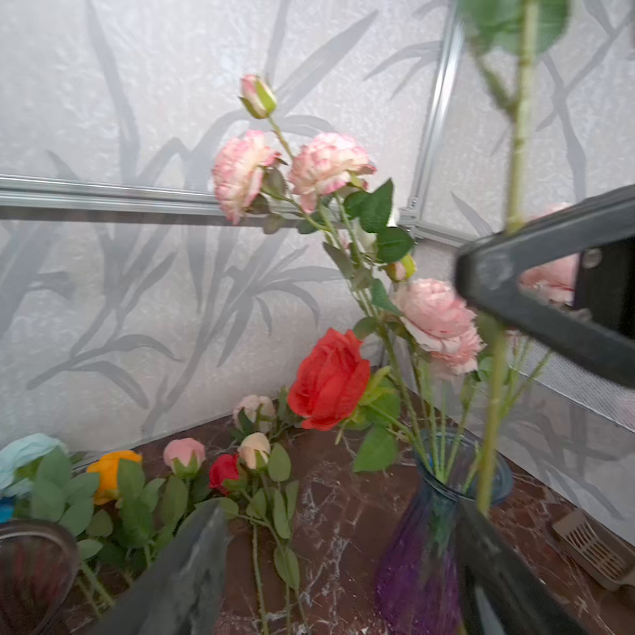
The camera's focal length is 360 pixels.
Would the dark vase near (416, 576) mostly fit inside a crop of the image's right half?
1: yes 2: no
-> 1: yes
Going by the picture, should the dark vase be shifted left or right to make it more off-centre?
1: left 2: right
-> 2: right
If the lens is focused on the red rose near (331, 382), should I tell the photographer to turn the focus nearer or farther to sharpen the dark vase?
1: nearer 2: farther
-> 2: farther
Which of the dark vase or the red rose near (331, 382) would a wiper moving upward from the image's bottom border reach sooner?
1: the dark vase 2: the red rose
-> 1: the dark vase
